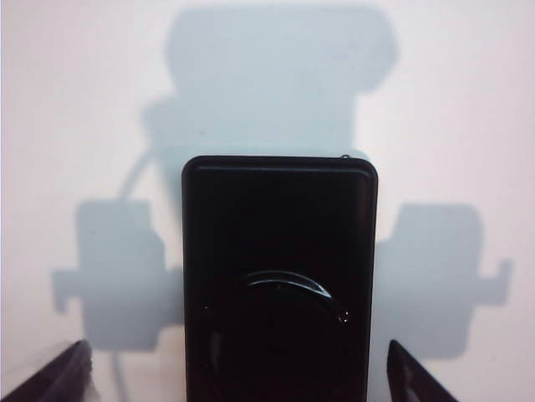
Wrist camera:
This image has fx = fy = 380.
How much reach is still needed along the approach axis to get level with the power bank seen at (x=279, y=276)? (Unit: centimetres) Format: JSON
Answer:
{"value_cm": 3.9}
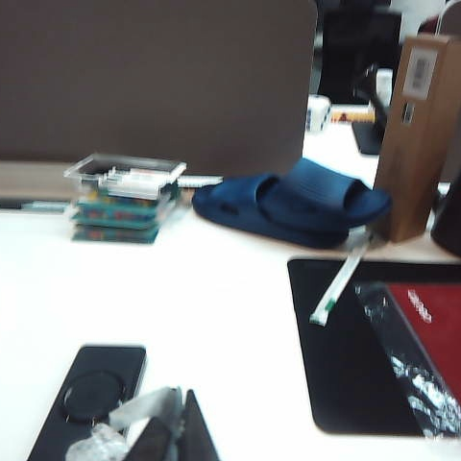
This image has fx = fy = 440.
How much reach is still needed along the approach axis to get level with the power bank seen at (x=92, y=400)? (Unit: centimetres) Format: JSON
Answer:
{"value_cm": 18.7}
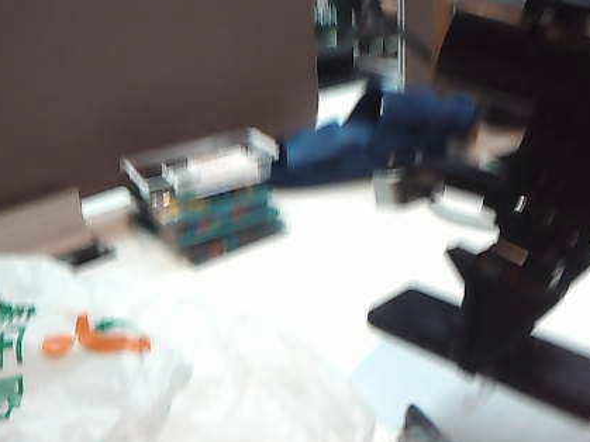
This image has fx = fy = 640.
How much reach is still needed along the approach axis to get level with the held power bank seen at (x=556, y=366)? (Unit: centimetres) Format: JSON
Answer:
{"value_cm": 21.2}
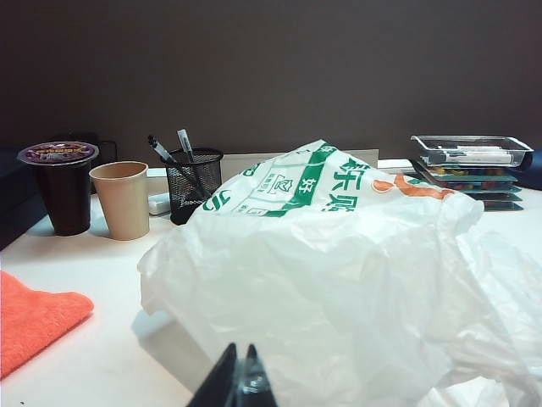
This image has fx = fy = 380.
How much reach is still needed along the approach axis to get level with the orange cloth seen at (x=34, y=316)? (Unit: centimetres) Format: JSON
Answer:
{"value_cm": 19.5}
